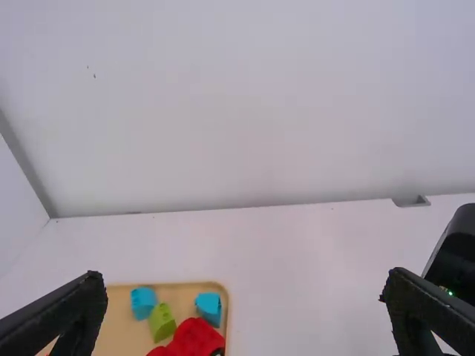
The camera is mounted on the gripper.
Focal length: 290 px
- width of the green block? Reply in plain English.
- I'd estimate 35 mm.
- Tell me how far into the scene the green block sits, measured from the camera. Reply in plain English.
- Roughly 363 mm from the viewpoint.
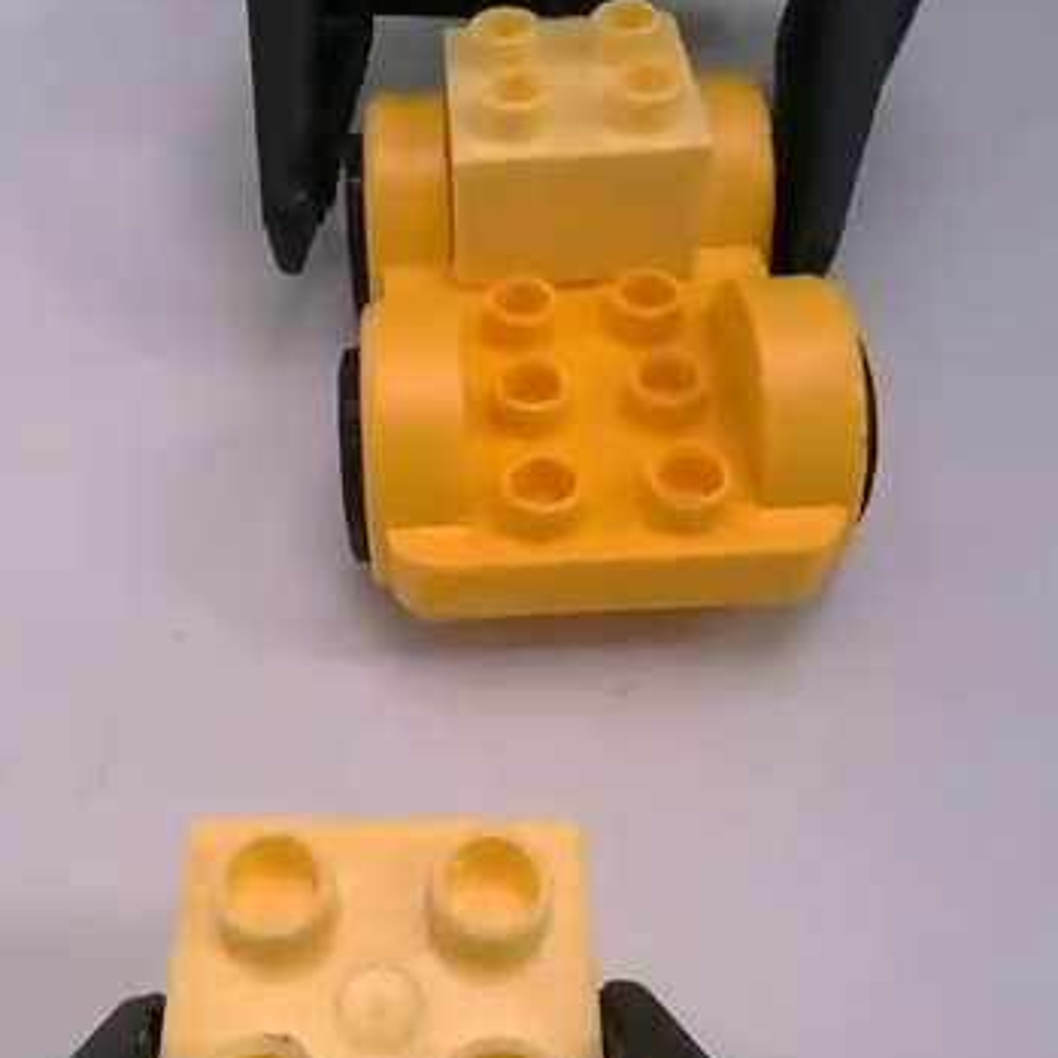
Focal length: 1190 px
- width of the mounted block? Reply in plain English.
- I'd estimate 31 mm.
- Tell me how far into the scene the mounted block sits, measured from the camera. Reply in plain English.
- Roughly 143 mm from the viewpoint.
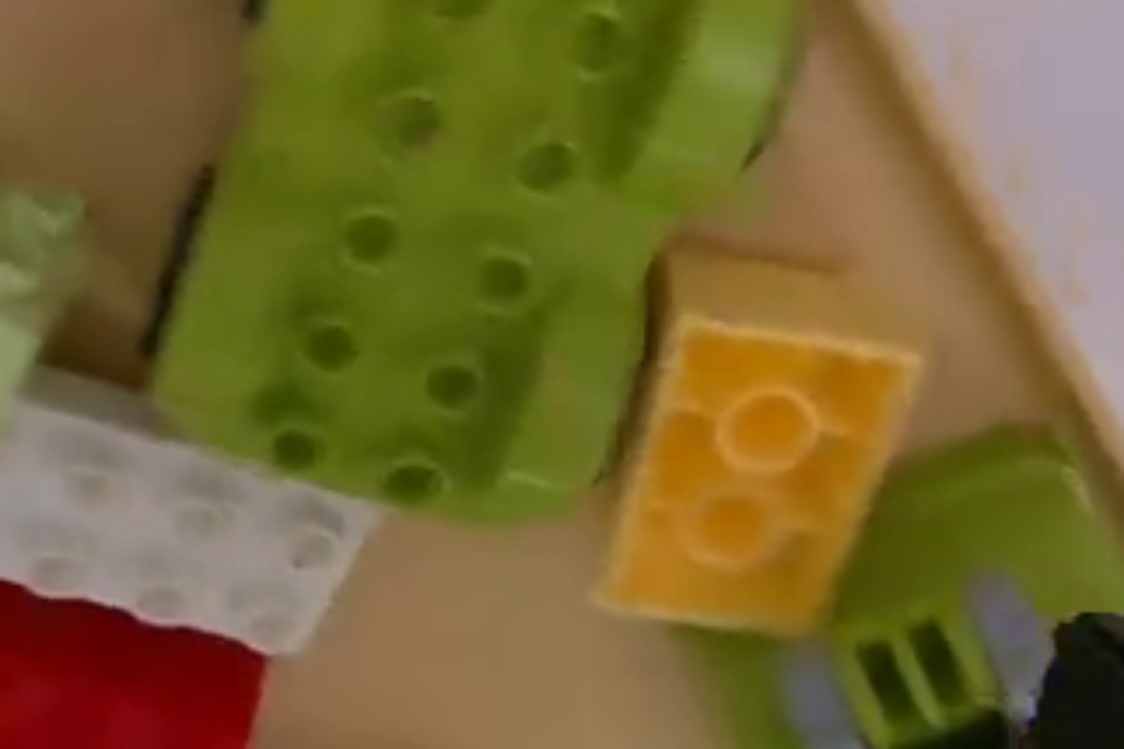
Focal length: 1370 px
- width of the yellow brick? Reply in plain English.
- I'd estimate 33 mm.
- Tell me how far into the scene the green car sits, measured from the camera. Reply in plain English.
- Roughly 160 mm from the viewpoint.
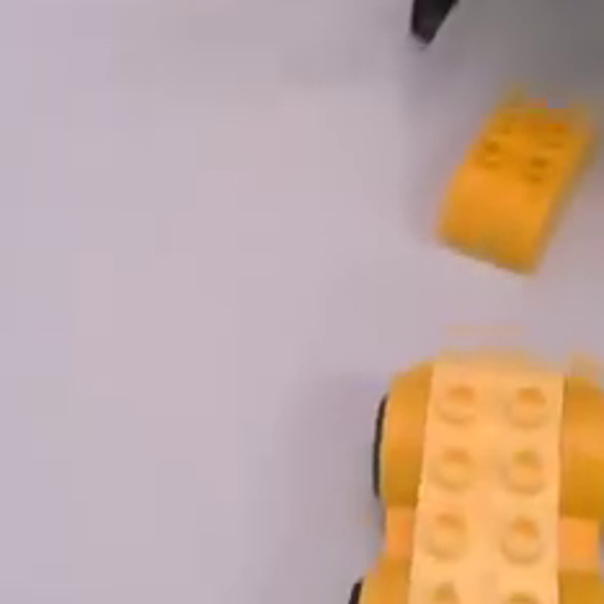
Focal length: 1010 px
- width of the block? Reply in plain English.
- I'd estimate 34 mm.
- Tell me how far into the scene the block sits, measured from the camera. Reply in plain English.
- Roughly 305 mm from the viewpoint.
